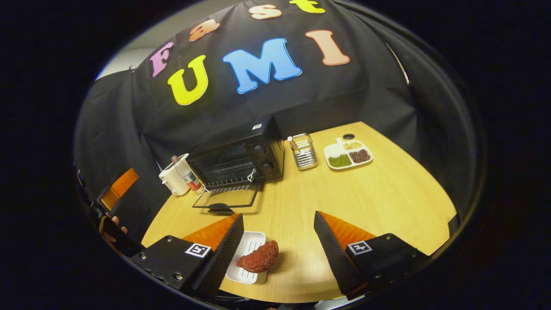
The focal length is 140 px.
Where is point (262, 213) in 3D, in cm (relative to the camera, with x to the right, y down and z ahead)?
(-3.8, 17.0, 34.4)

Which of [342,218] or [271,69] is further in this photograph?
[271,69]

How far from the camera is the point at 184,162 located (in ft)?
1.648

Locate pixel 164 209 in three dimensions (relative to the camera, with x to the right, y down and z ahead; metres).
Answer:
(-0.629, 0.325, 0.528)

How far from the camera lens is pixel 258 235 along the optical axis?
0.253 m

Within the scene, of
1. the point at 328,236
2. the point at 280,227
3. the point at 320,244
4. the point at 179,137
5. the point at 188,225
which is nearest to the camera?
the point at 328,236

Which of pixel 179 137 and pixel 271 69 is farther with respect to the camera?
pixel 179 137

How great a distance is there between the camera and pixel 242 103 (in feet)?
2.147

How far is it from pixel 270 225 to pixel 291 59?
758 millimetres

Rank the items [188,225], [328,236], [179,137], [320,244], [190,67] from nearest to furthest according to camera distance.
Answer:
[328,236], [320,244], [188,225], [190,67], [179,137]

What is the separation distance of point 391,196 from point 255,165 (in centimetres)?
40.2

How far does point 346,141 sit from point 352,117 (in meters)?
0.252

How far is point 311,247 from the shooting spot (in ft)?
0.688

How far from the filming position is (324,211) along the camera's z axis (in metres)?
0.283

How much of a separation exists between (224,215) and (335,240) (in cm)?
38.9

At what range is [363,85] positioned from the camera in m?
0.519

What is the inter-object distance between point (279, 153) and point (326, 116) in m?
0.373

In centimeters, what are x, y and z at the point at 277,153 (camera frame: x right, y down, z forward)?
(0.4, -1.8, 45.9)

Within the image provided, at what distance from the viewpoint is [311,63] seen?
0.507m

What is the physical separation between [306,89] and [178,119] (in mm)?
800

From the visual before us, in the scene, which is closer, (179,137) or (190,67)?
(190,67)

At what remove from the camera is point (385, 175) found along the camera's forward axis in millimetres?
291

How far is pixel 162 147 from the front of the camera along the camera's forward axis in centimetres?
77.6
